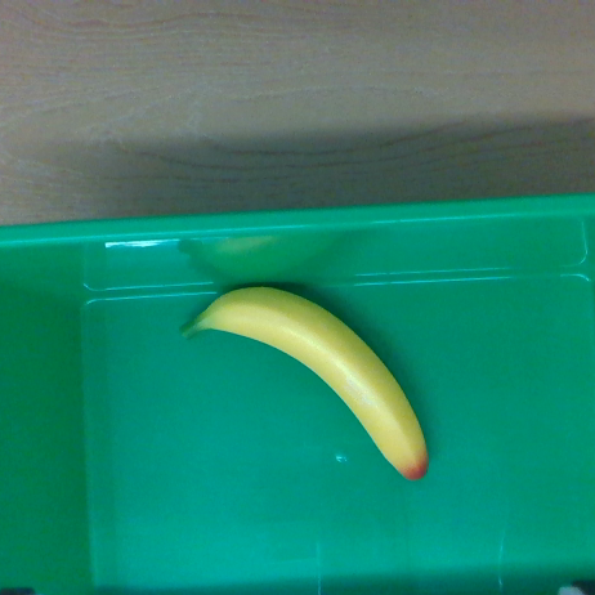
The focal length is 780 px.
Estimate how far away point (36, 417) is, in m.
0.470
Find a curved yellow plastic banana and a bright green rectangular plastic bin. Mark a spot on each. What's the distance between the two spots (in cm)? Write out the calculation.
Curved yellow plastic banana: pixel (278, 318), depth: about 49.7 cm
Bright green rectangular plastic bin: pixel (143, 470), depth: about 53.1 cm
Offset in the image plane: about 13.8 cm
Depth offset = 53.1 - 49.7 = 3.4 cm
Distance = sqrt(offset in the image plane^2 + depth offset^2) = sqrt(13.8^2 + 3.4^2) = 14.2 cm
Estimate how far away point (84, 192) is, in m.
0.544
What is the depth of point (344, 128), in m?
0.538
